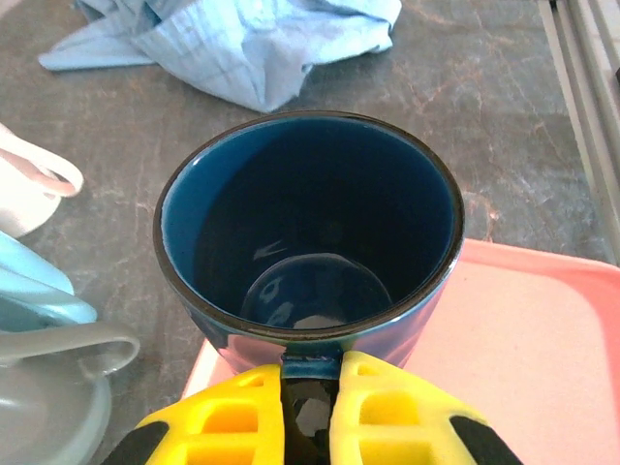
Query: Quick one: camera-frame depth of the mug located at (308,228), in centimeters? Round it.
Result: 17cm
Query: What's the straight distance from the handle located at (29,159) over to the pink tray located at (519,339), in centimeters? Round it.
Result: 36cm
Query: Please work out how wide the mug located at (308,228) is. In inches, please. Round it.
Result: 3in
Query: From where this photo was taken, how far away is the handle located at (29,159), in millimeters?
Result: 282mm
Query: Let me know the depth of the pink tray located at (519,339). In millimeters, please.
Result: 235mm
